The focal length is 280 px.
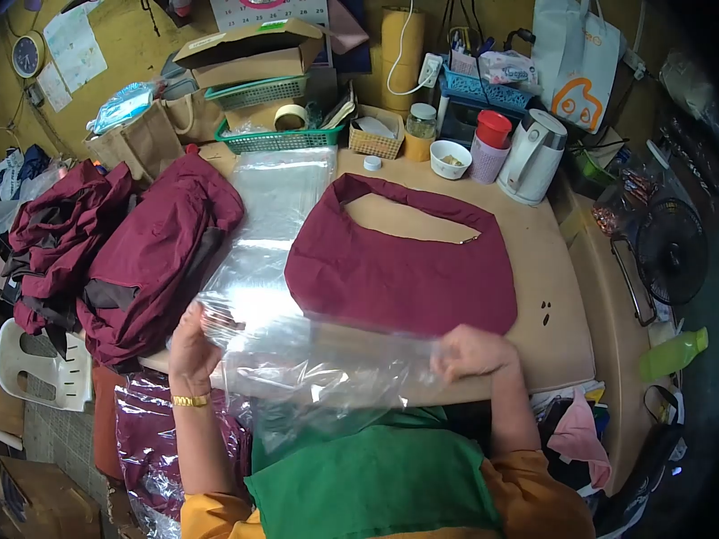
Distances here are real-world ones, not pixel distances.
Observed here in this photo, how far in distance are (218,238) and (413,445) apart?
0.455m

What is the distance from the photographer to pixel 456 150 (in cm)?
61.1

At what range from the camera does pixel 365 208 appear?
566 millimetres

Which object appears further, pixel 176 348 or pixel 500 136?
pixel 500 136

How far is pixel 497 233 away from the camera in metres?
0.481

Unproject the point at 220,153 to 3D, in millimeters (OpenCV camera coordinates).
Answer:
(-389, -335, 667)

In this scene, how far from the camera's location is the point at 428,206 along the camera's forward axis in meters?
0.521

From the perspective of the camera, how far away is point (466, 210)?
503 millimetres

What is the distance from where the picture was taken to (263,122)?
30.09 inches

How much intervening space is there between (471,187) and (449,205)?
155 mm

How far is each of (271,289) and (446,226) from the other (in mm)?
356

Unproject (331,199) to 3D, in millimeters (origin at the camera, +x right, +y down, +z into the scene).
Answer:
(-50, -128, 496)

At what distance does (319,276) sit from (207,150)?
58.5cm

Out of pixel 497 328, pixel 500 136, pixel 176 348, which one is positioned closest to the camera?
pixel 176 348

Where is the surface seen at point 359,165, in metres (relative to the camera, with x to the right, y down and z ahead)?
(0.002, -0.254, 0.641)

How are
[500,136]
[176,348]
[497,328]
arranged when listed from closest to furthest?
1. [176,348]
2. [497,328]
3. [500,136]

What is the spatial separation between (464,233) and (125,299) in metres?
0.651

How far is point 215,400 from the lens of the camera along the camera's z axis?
20.55 inches

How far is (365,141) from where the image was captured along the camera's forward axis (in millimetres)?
604

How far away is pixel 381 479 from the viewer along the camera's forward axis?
0.584 feet

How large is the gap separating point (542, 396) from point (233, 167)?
896 millimetres
